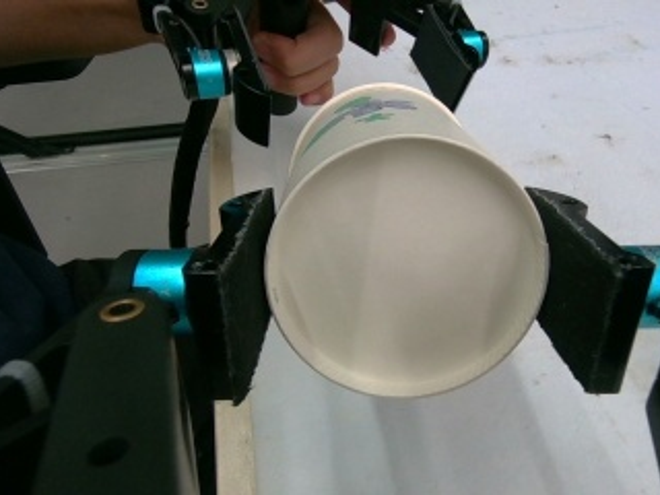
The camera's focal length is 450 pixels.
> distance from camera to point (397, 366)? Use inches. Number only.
3.7
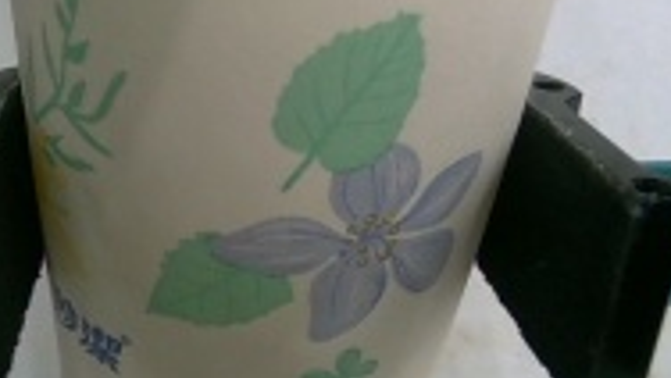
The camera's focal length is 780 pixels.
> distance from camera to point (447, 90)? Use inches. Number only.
2.9
